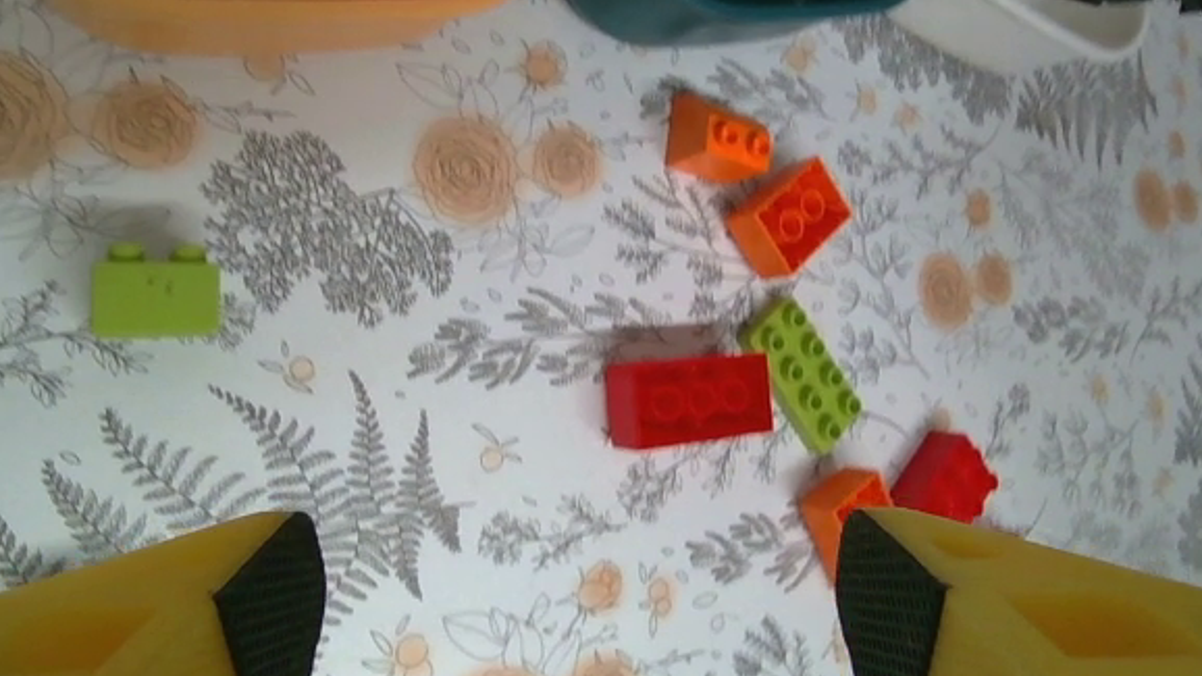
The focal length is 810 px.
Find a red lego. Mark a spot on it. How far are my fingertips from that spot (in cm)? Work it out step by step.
Where the fingertips would meet: pixel (580, 547), depth ≈ 9.4 cm
Red lego: pixel (666, 404), depth ≈ 29.8 cm
Ahead = object depth - fingertip depth = 29.8 - 9.4 = 20.4 cm
Right of the fingertips ≈ 3.6 cm
Down from the fingertips ≈ 2.2 cm
Straight-line distance = sqrt(ahead^2 + right^2 + down^2) = sqrt(20.4^2 + 3.6^2 + 2.2^2) = 20.8 cm
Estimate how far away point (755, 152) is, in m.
0.321
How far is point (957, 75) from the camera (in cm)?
43.9
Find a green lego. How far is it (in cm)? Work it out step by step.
Pixel: (144, 300)
Edges: (155, 263), (155, 338)
Span in pixels = 338 - 263 = 75 px
True span ≈ 2.0 cm
Depth = focal length * true span / span in pixels = 810 * 2.0 / 75 = 21.6 cm
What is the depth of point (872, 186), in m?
0.396
